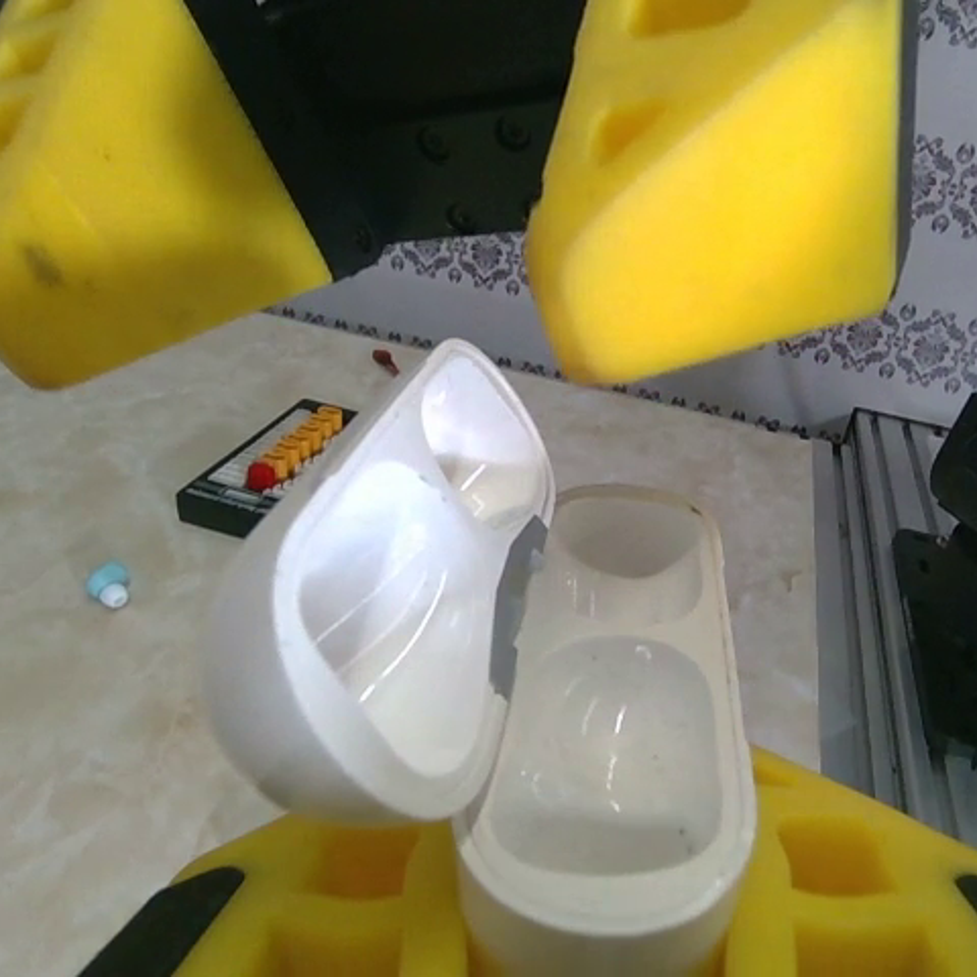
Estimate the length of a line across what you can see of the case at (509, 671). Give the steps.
Physical size ≈ 4.0 cm
Endpoints: (283, 505), (750, 848)
Apparent size = √((750 − 283)² + (848 − 505)²) = 579 px
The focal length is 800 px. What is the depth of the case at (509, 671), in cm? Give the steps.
Distance = focal length × physical size ÷ apparent size = 800 × 4.0 ÷ 579 = 5.5 cm
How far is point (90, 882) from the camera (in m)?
0.287
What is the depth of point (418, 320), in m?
0.809
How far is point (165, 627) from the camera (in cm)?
39.6
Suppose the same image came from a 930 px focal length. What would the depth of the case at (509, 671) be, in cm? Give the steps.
Distance = focal length × physical size ÷ apparent size = 930 × 4.0 ÷ 579 = 6.4 cm
